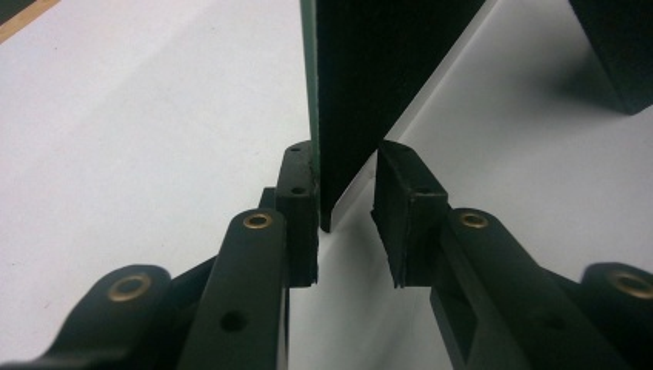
(1) please estimate depth for the point at (602, 219)
(in cm) Roughly is fine.
Solution: 11 centimetres.
(2) please estimate depth for the point at (558, 196)
(in cm) Roughly is fine.
Solution: 11 centimetres.
(3) please estimate depth for the point at (356, 315)
(in cm) Roughly is fine.
Solution: 11 centimetres.
(4) please estimate depth for the point at (202, 19)
(in cm) Roughly is fine.
Solution: 21 centimetres.
(5) please estimate depth for the point at (299, 133)
(in cm) Roughly is fine.
Solution: 15 centimetres.
(6) please estimate depth for the point at (552, 219)
(in cm) Roughly is fine.
Solution: 11 centimetres.
